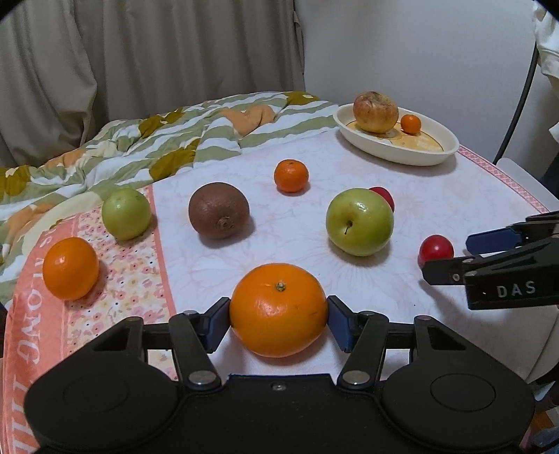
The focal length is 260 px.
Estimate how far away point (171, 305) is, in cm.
18.4
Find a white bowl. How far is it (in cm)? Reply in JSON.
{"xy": [377, 147], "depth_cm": 29.2}
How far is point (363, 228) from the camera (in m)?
0.181
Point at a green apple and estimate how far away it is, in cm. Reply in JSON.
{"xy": [360, 218], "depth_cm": 18.1}
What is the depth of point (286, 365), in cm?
15.1
